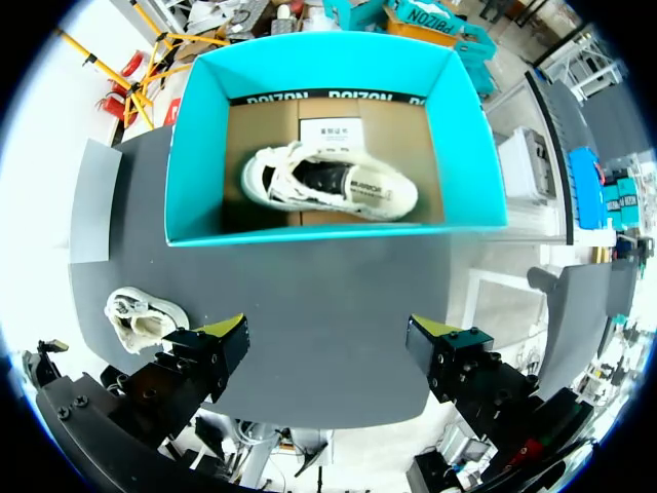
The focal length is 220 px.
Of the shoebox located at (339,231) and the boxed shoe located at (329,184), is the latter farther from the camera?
yes

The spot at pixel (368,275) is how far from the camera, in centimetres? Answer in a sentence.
In this image, the depth of the spot at pixel (368,275) is roughly 35 cm.

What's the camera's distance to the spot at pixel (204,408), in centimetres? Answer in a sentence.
The spot at pixel (204,408) has a depth from the camera of 35 cm.

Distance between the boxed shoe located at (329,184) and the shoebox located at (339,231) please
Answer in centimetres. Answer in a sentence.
Taking depth into account, the boxed shoe located at (329,184) and the shoebox located at (339,231) are 11 cm apart.

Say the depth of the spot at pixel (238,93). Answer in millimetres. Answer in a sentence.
Measured from the camera, the spot at pixel (238,93) is 300 mm away.

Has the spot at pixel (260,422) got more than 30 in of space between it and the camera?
no

